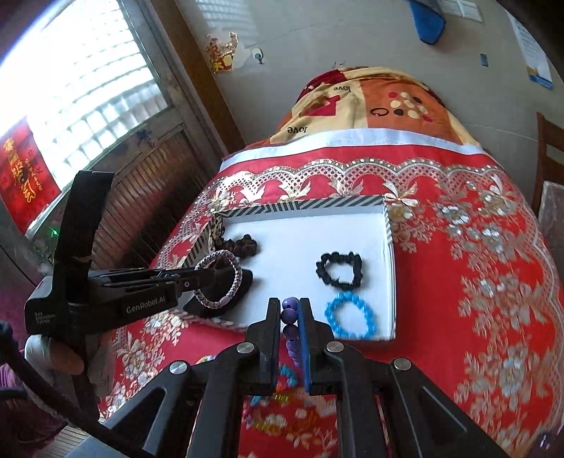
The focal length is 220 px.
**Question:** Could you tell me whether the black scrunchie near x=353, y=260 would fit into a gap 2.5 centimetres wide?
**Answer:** No.

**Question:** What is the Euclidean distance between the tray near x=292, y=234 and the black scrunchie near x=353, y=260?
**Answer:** I'd say 12.1 centimetres.

